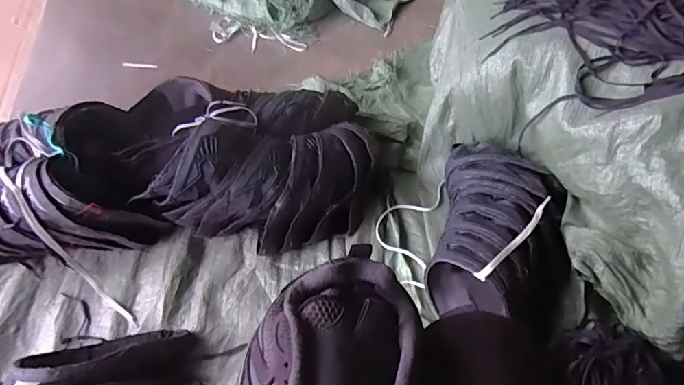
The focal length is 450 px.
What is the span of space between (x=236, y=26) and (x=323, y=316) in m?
1.27

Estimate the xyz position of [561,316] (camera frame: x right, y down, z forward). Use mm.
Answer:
(351, 197, 704)

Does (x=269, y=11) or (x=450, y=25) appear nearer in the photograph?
(x=450, y=25)

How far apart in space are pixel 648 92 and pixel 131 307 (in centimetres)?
91.2

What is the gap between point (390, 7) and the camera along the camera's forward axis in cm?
135.9

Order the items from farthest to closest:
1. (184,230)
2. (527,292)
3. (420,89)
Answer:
(420,89) > (184,230) > (527,292)

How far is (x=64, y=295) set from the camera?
0.86 meters

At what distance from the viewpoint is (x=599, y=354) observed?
576mm

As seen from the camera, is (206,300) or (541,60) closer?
(541,60)

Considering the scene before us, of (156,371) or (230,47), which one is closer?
(156,371)

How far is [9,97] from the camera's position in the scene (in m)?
1.31

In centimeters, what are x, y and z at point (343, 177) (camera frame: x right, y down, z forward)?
(0.4, -2.8, 80.7)

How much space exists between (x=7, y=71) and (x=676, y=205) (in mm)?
1633

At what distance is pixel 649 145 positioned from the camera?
586 millimetres

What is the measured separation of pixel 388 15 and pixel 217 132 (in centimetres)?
78.9

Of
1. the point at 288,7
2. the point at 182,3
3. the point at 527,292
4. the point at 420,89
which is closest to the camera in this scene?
the point at 527,292

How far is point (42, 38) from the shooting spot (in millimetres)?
1455

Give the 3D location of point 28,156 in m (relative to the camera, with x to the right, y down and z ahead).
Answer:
(-0.580, -0.068, 0.875)

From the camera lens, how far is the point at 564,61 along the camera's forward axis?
27.10 inches

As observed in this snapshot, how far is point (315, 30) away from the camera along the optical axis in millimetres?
1333

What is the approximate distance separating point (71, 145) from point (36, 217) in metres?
0.17

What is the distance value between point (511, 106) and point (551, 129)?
114mm

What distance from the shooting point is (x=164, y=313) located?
0.82 meters
